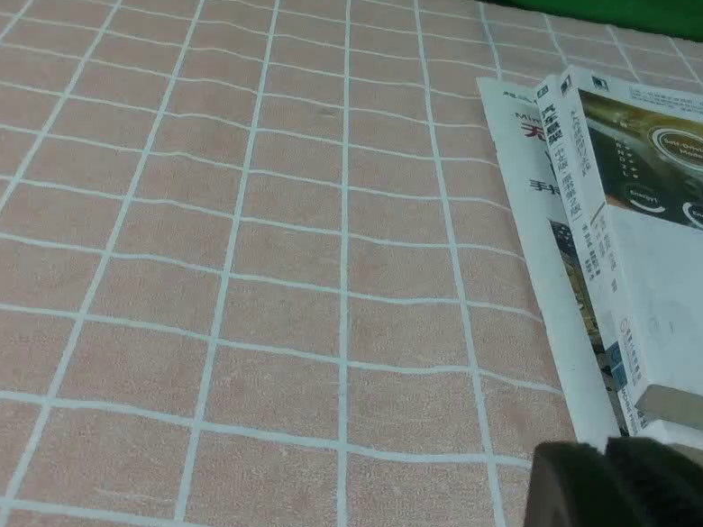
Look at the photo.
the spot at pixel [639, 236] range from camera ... 35 cm
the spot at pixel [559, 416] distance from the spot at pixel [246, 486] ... 13 cm
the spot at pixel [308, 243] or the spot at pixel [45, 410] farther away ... the spot at pixel [308, 243]
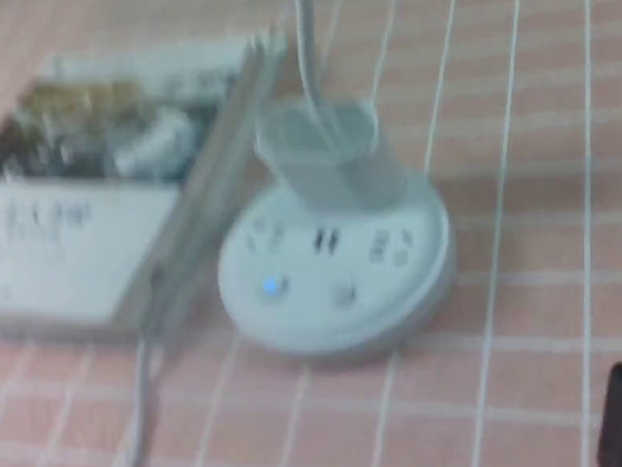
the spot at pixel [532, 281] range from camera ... 37 cm
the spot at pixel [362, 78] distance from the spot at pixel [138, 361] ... 25 cm
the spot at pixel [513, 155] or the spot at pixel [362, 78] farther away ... the spot at pixel [362, 78]
